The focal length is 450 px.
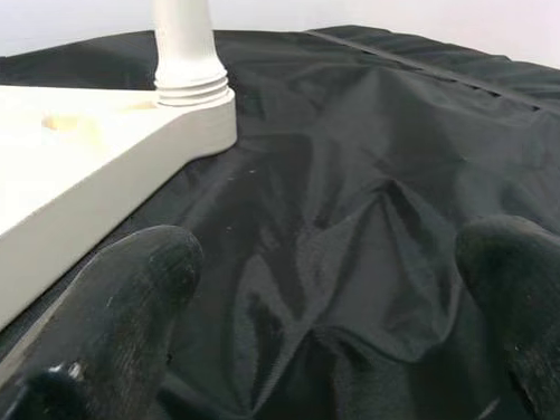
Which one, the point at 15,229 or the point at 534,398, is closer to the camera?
the point at 534,398

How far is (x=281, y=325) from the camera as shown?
0.485 feet

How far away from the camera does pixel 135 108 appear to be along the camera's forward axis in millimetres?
268

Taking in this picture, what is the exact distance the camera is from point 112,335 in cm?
6.5

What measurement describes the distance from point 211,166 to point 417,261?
13.6 centimetres

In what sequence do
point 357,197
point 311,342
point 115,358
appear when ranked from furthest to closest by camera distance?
point 357,197
point 311,342
point 115,358

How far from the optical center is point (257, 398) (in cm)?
13.2

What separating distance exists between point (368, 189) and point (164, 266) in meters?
0.151

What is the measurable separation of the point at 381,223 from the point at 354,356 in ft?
0.222

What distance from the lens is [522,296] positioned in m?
0.077

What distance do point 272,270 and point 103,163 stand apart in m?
0.099

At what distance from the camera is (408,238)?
18.3 cm

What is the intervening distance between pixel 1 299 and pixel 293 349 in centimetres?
10.9

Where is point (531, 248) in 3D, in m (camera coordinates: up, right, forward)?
(-0.007, 0.044, 0.078)

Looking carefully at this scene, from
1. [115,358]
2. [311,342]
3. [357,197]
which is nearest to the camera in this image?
[115,358]

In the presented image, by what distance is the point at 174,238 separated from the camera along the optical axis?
3.56 inches

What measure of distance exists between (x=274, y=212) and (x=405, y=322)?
0.080 metres

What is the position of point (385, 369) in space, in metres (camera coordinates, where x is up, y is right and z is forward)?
(-0.049, 0.033, 0.141)

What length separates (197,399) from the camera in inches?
5.11

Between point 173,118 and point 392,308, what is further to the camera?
point 173,118

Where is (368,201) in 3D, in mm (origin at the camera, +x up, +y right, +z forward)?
(4, 41, 208)

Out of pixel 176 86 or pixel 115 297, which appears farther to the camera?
pixel 176 86

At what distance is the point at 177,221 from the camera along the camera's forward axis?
209 millimetres
